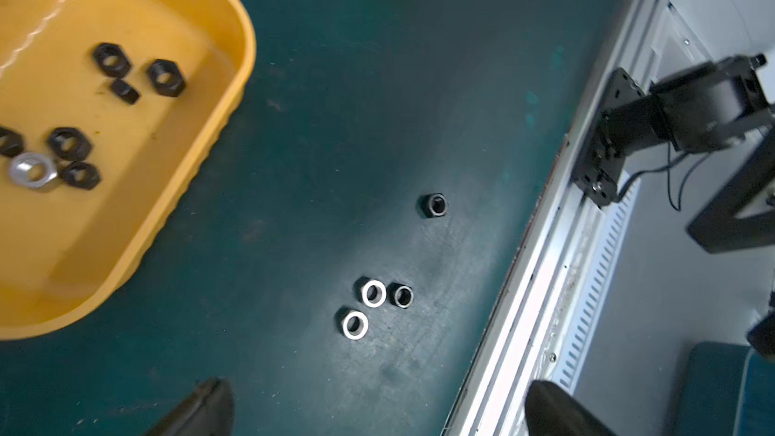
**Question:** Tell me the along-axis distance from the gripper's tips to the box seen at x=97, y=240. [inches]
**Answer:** 5.4 inches

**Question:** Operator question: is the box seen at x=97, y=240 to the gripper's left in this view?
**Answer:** yes

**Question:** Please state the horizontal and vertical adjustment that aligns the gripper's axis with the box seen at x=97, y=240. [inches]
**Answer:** 8.2 inches left, then 1.1 inches down

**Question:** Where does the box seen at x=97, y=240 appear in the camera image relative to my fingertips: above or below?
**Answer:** above

